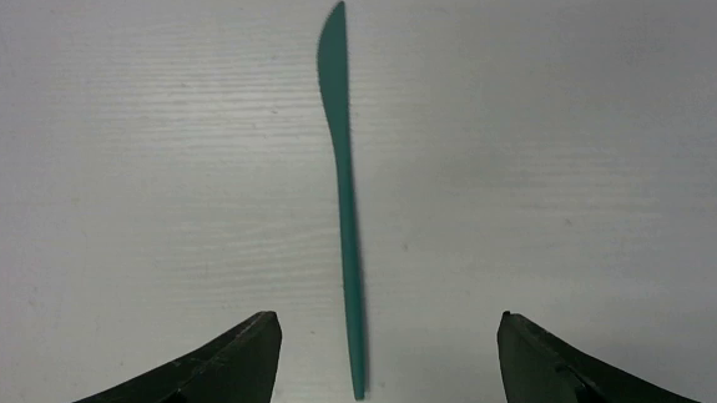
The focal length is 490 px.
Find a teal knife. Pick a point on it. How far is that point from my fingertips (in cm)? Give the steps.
Where the fingertips would meet: pixel (386, 323), depth: about 14.9 cm
Teal knife: pixel (333, 54), depth: about 23.0 cm
Forward = object depth - fingertip depth = 23.0 - 14.9 = 8.1 cm
Right of the fingertips: about -2.5 cm
Down from the fingertips: about -11.5 cm
Straight-line distance = sqrt(forward^2 + right^2 + down^2) = sqrt(8.1^2 + (-2.5)^2 + (-11.5)^2) = 14.3 cm
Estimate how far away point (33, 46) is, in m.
0.249
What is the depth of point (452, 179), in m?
0.228
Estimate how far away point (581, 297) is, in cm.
22.5
